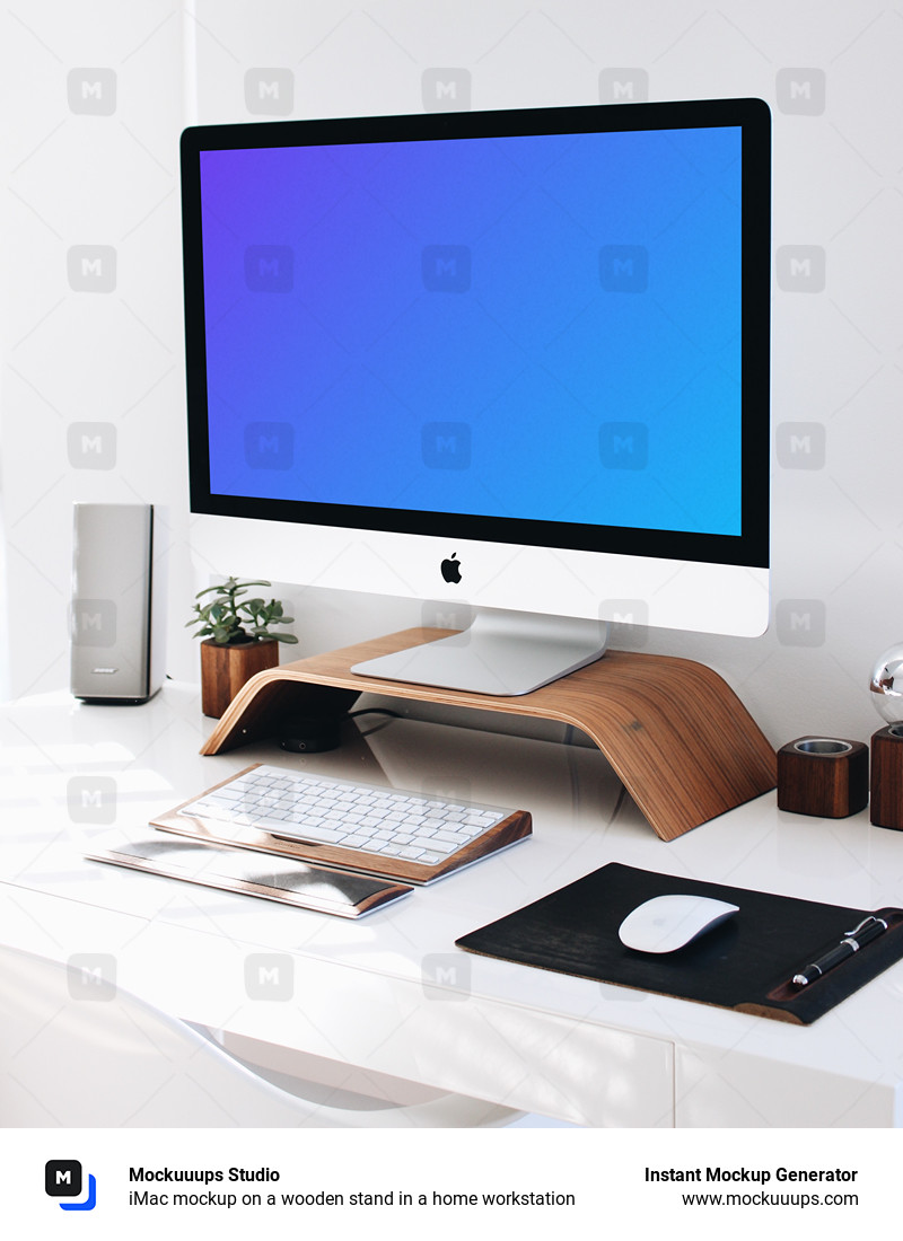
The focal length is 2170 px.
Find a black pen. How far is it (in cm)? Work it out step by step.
Pixel: (842, 950)
Edge pixels: (794, 985), (883, 920)
Size in pixels = sqrt((883 - 794)^2 + (985 - 920)^2) = 110 px
Physical size: about 8.0 cm
Distance = focal length * physical size / size in pixels = 2170 * 8.0 / 110 = 157.8 cm
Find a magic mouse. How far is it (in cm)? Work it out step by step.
Pixel: (672, 921)
Edge pixels: (619, 934), (738, 905)
Size in pixels = sqrt((738 - 619)^2 + (934 - 905)^2) = 122 px
Physical size: about 9.0 cm
Distance = focal length * physical size / size in pixels = 2170 * 9.0 / 122 = 160.1 cm
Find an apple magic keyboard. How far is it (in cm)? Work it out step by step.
Pixel: (345, 823)
Edge pixels: (151, 819), (528, 834)
Size in pixels = sqrt((528 - 151)^2 + (834 - 819)^2) = 377 px
Physical size: about 31.4 cm
Distance = focal length * physical size / size in pixels = 2170 * 31.4 / 377 = 180.7 cm
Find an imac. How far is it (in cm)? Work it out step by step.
Pixel: (490, 368)
Edge pixels: (186, 278), (768, 451)
Size in pixels = sqrt((768 - 186)^2 + (451 - 278)^2) = 607 px
Physical size: about 53.9 cm
Distance = focal length * physical size / size in pixels = 2170 * 53.9 / 607 = 192.7 cm
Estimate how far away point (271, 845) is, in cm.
177.6
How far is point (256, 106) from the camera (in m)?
2.35
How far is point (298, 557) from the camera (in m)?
2.09
